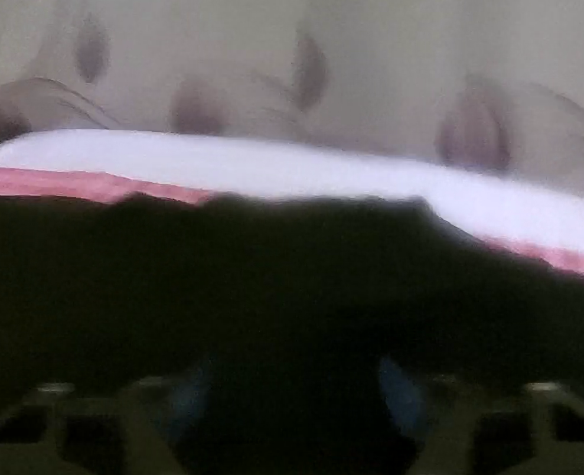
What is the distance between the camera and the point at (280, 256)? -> I'd estimate 234 millimetres.
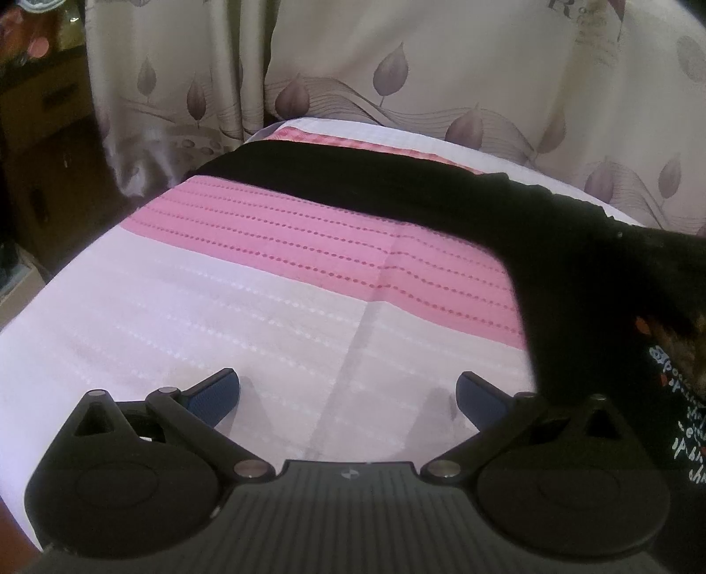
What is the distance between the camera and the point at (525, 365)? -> I'd estimate 176 millimetres.
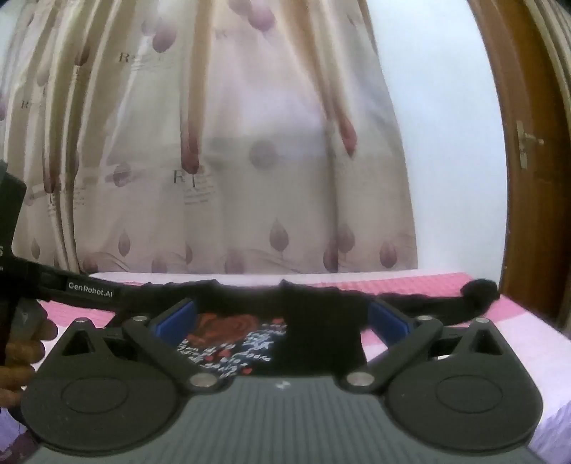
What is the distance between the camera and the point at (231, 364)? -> I'd estimate 328 millimetres.
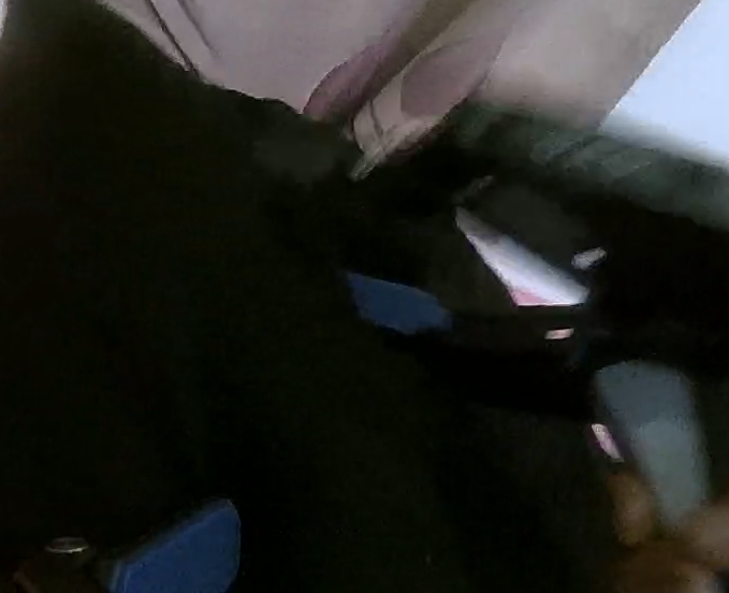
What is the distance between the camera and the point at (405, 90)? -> I'd estimate 550 millimetres.
